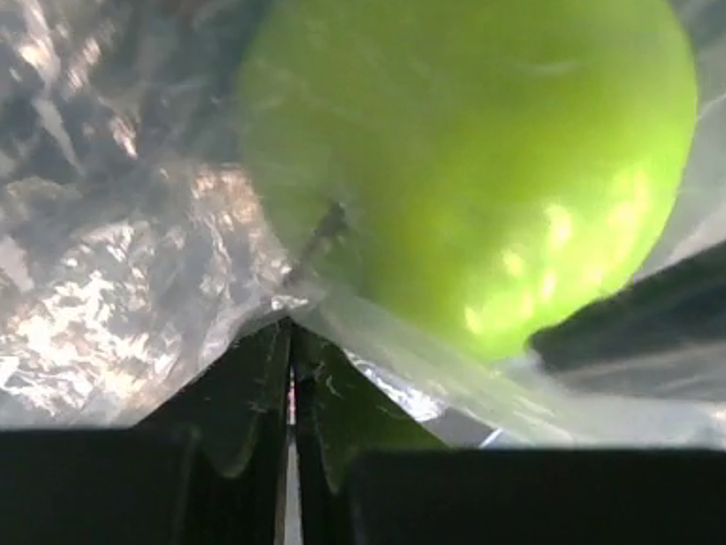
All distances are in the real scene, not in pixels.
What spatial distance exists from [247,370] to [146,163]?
63mm

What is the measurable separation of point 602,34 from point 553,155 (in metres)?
0.022

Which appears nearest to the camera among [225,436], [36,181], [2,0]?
[225,436]

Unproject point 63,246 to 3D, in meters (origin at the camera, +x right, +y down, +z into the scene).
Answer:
(-0.061, -0.005, 0.144)

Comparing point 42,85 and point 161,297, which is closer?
point 42,85

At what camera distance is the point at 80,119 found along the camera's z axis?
0.430 feet

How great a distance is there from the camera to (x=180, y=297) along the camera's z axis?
0.575 feet

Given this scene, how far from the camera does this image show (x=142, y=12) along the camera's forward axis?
126 millimetres

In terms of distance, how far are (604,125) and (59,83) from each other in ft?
0.304

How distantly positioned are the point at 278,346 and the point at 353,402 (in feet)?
0.082

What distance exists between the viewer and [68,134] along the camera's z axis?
131 mm

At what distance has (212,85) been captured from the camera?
14.5 cm

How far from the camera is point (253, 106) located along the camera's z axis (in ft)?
0.480

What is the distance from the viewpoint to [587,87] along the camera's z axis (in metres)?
0.119

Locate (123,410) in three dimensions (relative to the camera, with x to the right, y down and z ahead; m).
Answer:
(-0.061, 0.035, 0.185)

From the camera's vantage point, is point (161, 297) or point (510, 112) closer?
point (510, 112)

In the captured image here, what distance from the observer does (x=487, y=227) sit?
4.80 inches

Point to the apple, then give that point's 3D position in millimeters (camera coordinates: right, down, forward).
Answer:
(472, 131), at (18, -23, 122)
